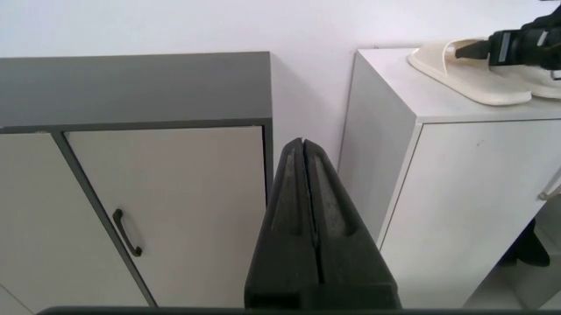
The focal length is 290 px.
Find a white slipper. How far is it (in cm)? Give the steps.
Pixel: (462, 73)
Edge pixels: (430, 43), (530, 98)
Size in the image = √((530 - 430)² + (98 - 43)²) = 114 px
Real size ≈ 17.1 cm
Distance = focal length × real size / size in the image = 290 × 17.1 / 114 = 43.5 cm
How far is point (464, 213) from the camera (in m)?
0.47
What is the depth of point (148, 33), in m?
0.55
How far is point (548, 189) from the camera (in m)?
0.44
